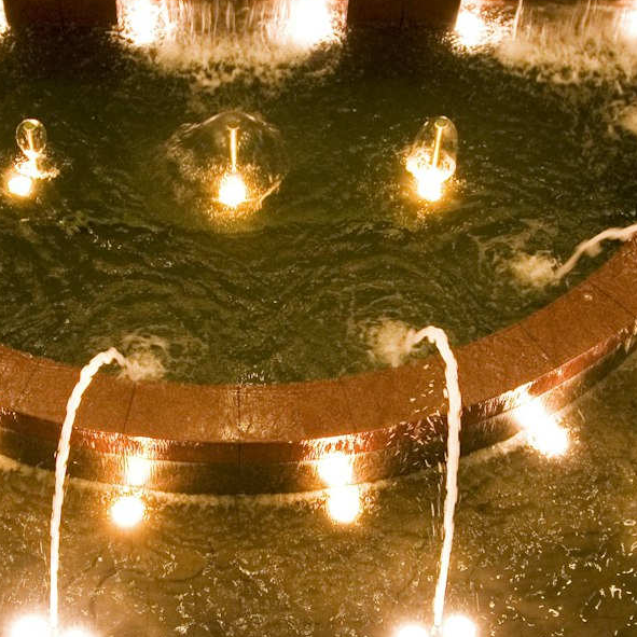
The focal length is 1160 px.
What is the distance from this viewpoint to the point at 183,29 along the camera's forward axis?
890cm

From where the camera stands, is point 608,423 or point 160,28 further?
point 160,28

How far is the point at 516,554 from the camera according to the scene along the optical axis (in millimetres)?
6218

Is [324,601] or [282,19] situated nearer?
[324,601]

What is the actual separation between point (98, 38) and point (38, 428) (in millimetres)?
3673

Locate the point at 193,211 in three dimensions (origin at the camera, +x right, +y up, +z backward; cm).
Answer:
(-80, 68, -743)

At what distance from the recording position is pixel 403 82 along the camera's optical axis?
8.48 m

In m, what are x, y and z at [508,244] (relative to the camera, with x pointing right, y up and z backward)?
(1.18, 0.46, -7.41)

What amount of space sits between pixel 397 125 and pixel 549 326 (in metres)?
2.13

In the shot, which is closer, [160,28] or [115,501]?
[115,501]

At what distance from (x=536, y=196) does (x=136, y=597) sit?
3.72 meters

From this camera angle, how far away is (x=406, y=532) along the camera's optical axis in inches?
246

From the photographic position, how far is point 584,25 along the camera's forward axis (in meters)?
9.09

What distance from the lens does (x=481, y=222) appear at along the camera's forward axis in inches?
296

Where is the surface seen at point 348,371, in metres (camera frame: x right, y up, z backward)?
(0.17, -0.31, -6.66)

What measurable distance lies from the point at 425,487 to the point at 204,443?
4.28 ft

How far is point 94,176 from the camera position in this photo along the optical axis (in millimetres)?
7636

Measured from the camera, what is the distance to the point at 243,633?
5.80 m

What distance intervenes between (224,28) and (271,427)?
4.03m

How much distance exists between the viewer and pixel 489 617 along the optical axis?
597cm

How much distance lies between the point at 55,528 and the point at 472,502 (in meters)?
2.30
